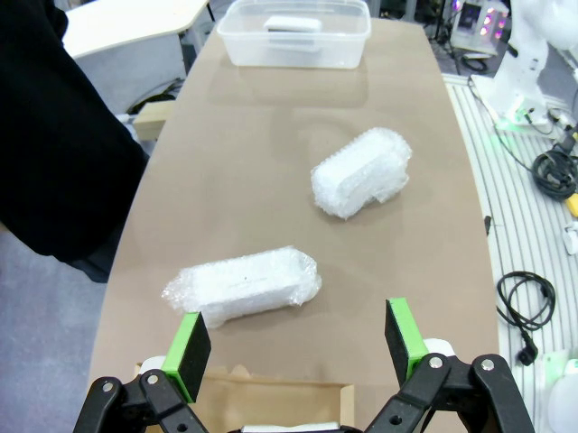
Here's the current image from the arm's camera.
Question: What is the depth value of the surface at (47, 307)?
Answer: roughly 141.1 cm

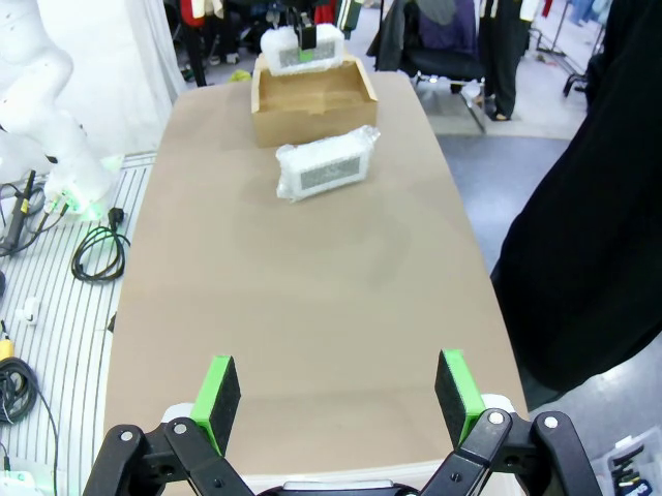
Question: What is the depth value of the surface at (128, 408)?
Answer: roughly 45.0 cm

